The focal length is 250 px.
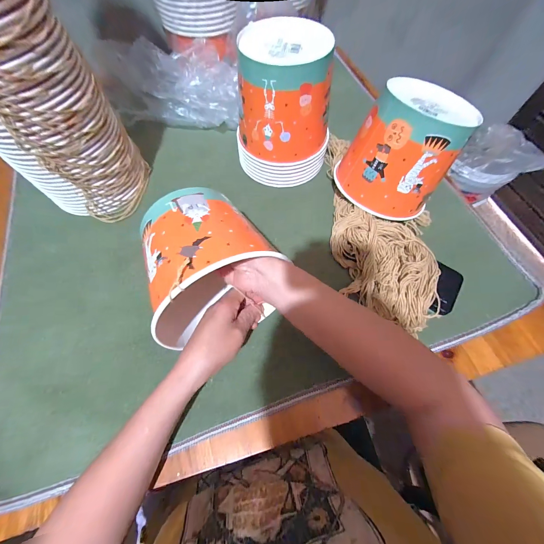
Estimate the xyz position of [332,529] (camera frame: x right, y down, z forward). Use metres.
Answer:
(0.046, 0.197, 0.189)

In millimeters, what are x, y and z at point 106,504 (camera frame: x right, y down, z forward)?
(-141, 197, 211)

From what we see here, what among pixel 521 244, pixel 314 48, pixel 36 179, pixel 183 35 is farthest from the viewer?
pixel 521 244

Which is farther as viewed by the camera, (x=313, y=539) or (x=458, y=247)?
(x=458, y=247)

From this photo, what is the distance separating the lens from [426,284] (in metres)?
0.334

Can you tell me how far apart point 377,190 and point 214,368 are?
1.069 ft

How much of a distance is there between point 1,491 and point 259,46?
0.619 metres

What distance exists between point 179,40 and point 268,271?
51.1 cm

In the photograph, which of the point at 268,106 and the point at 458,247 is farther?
the point at 458,247

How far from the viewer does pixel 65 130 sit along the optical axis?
316mm

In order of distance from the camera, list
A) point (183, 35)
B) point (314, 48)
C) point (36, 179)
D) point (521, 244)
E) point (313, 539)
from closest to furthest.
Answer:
1. point (313, 539)
2. point (314, 48)
3. point (36, 179)
4. point (183, 35)
5. point (521, 244)

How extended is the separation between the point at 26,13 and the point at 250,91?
237mm

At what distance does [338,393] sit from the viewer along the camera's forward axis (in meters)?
0.313

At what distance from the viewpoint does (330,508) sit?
208mm

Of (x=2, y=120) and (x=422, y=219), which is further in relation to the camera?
(x=422, y=219)

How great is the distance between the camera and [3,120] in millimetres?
276

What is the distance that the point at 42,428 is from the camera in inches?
11.50

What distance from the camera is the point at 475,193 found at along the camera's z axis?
41.57 inches

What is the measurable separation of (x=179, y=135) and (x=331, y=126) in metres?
0.439

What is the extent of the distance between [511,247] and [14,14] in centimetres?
180.4

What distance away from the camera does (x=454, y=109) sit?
338 millimetres

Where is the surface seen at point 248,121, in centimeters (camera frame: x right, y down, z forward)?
(-3.6, -23.3, 38.3)

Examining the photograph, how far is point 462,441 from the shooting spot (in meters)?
0.202
